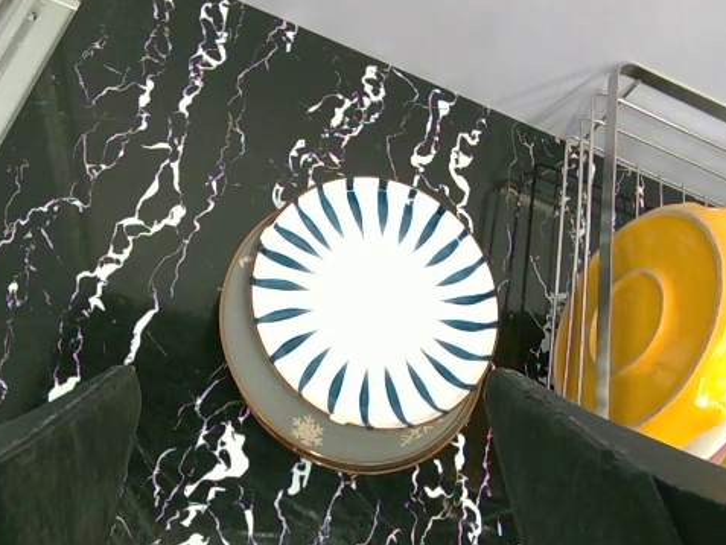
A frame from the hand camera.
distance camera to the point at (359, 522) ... 42.7 cm
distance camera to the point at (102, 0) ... 52.4 cm
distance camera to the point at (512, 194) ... 60.6 cm
